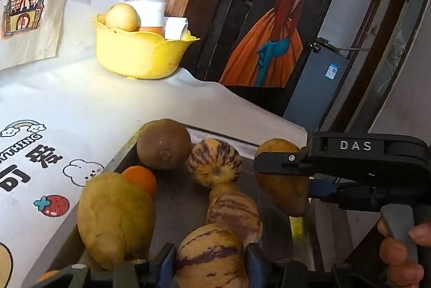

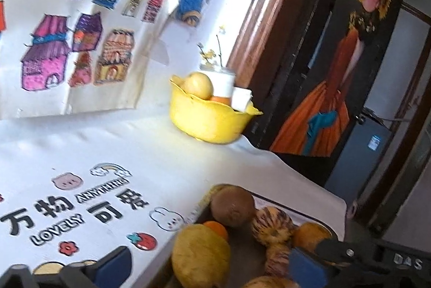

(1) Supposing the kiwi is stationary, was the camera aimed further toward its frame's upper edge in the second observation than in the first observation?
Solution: Yes.
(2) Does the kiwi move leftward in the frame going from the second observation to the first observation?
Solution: Yes.
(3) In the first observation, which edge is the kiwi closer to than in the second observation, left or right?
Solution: Left.
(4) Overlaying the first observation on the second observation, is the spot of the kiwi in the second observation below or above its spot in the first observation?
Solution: Below.
